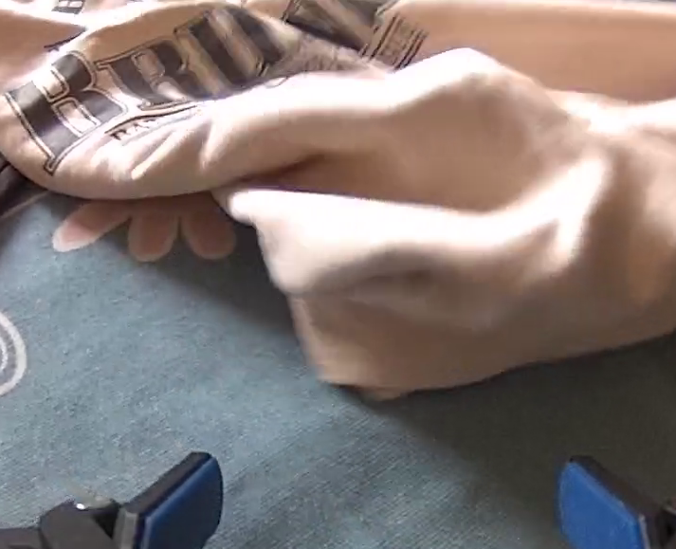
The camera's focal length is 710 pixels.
How far would I have to move to get from the surface at column 142, row 41 to the surface at column 619, row 423 in a straight line?
(a) 0.53 meters
(b) 0.26 meters

(b)

Determine whether the surface at column 151, row 312 is positioned at a distance of less than 0.1 meters from the camera.
(a) No
(b) Yes

(a)

What is the distance between the camera and the surface at column 142, row 41?
(a) 0.97 meters
(b) 0.55 meters
(c) 0.31 meters

(c)

How far off is the surface at column 176, row 527 from whoever took this picture?
(a) 0.03 meters
(b) 0.08 meters
(c) 0.05 meters
(d) 0.12 meters

(d)

